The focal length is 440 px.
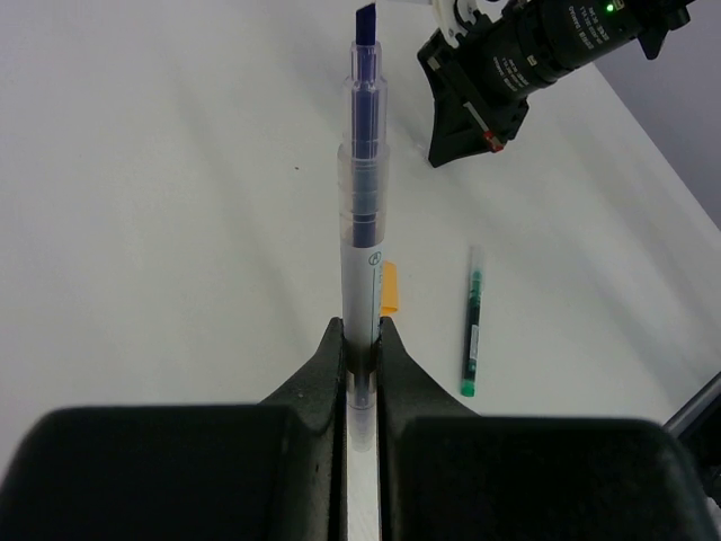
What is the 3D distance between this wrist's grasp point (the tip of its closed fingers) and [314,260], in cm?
20.3

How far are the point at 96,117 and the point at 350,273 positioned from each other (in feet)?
1.063

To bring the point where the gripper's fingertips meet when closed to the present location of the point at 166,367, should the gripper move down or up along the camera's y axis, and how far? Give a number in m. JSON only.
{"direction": "down", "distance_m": 0.041}

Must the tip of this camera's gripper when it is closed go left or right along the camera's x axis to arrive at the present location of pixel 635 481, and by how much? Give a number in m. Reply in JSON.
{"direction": "right", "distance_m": 0.021}

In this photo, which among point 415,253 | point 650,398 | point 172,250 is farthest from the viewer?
point 650,398

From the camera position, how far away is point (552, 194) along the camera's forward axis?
50.0 centimetres

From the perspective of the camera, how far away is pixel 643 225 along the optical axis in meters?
0.543

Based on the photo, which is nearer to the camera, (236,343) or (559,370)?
(236,343)

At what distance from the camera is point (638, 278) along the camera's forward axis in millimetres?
492

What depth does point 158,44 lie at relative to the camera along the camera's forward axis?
1.255 ft

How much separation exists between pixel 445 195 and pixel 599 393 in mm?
232

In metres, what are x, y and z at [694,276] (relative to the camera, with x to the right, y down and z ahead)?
(0.403, 0.005, 0.537)

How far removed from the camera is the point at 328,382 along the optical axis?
90 millimetres

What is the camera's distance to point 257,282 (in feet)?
1.053

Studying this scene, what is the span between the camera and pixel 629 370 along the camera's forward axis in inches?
16.72

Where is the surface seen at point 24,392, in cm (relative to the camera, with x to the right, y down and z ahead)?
(-19.0, 6.7, 24.2)

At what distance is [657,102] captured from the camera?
0.684 m

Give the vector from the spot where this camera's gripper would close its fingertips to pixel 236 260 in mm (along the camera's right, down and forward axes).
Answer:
(-94, -27, 173)

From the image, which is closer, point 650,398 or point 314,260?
point 314,260

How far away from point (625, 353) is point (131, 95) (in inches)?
19.83

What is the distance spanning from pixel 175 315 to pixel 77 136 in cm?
15.5

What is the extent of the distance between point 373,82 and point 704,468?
1.592ft

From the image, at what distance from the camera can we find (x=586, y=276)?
1.506 ft

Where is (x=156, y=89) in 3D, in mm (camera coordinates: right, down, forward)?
(-174, -151, 361)

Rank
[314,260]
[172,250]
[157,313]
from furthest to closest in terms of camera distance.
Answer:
[314,260], [172,250], [157,313]

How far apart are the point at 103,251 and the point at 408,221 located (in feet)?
0.792

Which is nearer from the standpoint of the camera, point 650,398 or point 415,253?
point 415,253
